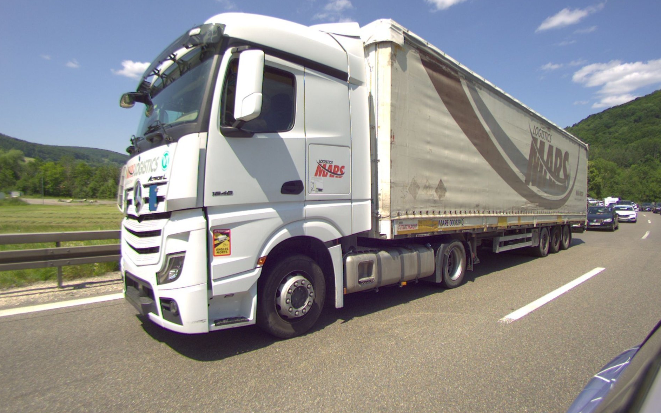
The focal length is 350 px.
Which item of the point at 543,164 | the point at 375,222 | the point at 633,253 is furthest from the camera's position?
the point at 633,253

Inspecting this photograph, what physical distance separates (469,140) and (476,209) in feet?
4.31

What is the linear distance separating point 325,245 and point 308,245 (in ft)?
1.20

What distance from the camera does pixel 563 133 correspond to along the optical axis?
1155 cm

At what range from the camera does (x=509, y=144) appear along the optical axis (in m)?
8.19

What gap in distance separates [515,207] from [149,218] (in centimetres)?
791

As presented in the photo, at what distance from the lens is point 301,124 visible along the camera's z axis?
3915mm

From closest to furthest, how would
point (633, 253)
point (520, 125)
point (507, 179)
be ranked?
point (507, 179), point (520, 125), point (633, 253)

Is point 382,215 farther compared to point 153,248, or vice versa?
point 382,215

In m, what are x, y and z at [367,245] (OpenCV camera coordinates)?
(0.62, 0.62, 5.83)

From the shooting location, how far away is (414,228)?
542 centimetres

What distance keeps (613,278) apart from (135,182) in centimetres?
908

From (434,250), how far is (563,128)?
340 inches

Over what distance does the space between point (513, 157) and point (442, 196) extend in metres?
3.55

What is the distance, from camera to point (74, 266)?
6.81 metres

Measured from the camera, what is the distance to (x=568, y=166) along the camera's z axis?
39.1 feet

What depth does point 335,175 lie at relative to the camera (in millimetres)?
4374

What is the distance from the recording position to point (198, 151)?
3.31 m

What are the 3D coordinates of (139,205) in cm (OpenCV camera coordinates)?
(-250, -2, 452)

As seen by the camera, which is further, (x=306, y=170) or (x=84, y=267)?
(x=84, y=267)

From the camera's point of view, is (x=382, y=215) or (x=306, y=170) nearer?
(x=306, y=170)

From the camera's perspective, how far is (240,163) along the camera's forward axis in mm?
3510

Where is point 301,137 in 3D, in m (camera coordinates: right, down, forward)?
(-0.33, -0.77, 4.01)
